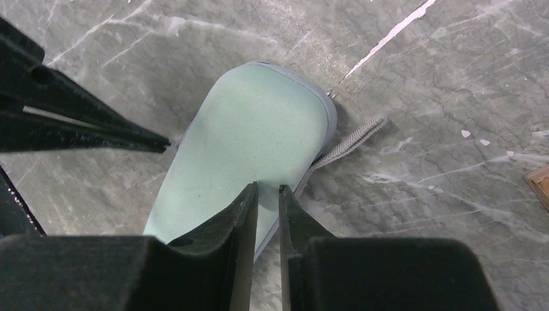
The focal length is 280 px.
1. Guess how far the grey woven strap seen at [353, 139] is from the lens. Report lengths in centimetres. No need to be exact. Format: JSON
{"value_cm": 17}
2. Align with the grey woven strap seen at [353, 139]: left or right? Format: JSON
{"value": "right"}
